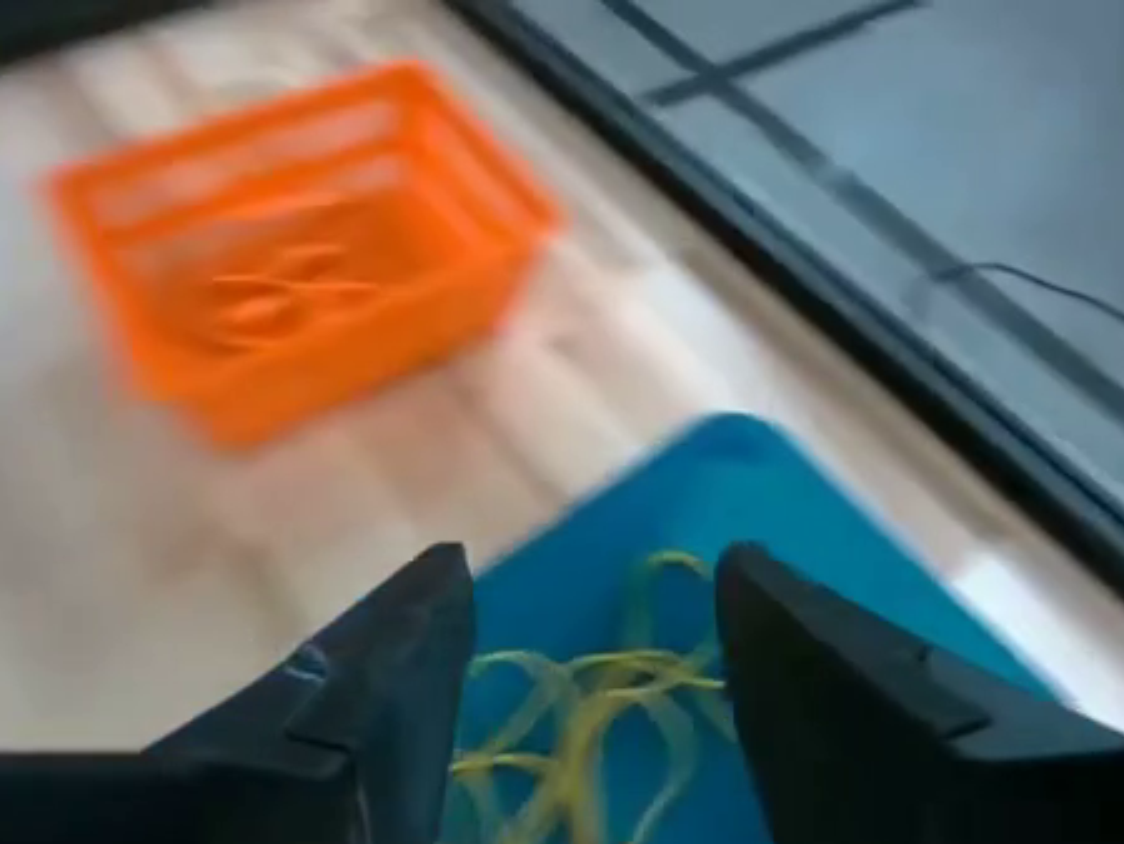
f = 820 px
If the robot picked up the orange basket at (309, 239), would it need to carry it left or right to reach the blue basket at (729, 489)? right
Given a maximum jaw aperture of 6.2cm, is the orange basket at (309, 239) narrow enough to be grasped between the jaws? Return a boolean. false
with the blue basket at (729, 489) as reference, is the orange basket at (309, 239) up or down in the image up
